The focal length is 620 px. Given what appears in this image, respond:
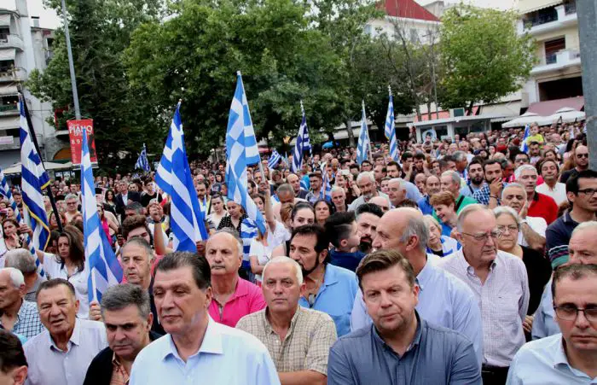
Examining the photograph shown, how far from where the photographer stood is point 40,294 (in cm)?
430

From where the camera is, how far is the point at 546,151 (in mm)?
11078

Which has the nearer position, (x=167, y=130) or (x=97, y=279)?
(x=97, y=279)

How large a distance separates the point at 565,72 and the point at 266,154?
21.5 m

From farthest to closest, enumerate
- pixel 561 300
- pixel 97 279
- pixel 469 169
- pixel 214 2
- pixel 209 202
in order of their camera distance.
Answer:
pixel 214 2, pixel 209 202, pixel 469 169, pixel 97 279, pixel 561 300

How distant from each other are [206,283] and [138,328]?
33.3 inches

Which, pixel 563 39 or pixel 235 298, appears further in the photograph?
pixel 563 39

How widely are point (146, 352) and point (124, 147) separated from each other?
37.8m

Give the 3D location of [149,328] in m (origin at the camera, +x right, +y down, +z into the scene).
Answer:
(-0.93, 0.85, 3.88)

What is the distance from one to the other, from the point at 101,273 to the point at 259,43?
26626 millimetres

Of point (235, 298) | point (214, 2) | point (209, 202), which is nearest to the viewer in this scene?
point (235, 298)

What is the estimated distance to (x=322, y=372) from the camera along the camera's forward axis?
11.8ft

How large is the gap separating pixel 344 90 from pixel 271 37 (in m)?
6.72

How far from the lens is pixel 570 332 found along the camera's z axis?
2.67m

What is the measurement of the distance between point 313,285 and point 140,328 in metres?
1.41

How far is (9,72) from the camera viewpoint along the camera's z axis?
52.9 m

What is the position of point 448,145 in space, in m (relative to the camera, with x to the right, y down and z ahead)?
(4.54, -1.42, 18.89)

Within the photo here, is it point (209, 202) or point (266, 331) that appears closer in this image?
point (266, 331)

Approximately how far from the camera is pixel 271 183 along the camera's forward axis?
44.7 ft

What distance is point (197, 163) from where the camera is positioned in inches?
1518

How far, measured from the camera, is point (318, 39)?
33844 mm

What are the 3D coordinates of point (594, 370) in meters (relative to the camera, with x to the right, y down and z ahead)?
(1.27, 0.76, 2.67)

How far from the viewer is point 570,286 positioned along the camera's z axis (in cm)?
272
